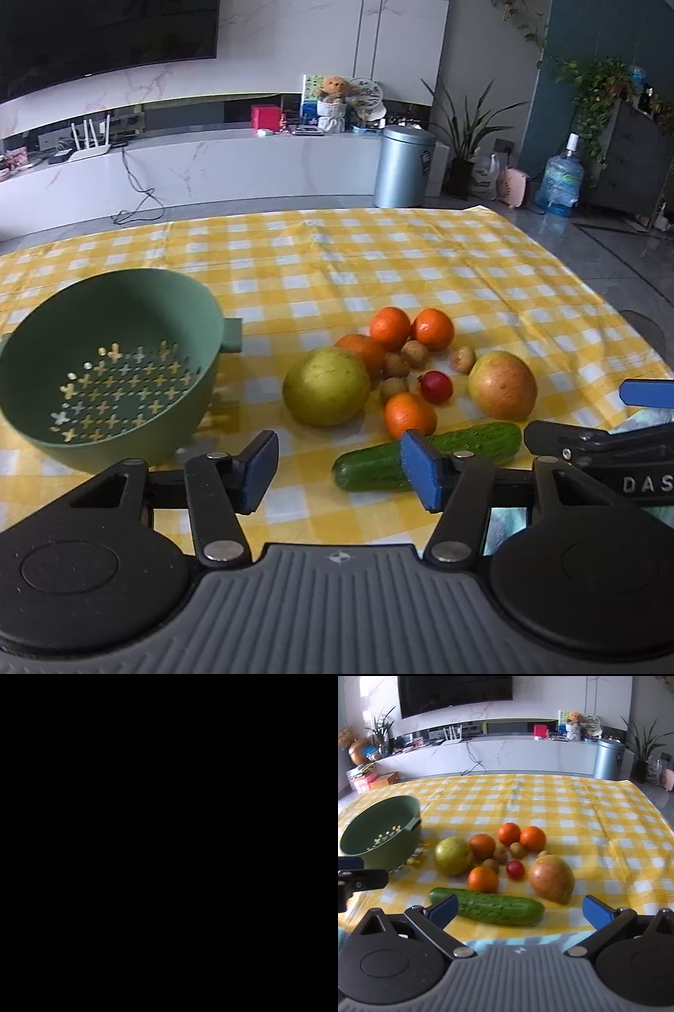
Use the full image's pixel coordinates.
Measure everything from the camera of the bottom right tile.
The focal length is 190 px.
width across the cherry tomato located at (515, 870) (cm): 2.7
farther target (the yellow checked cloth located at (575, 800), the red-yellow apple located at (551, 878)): yellow checked cloth
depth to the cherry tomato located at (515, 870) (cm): 29.5
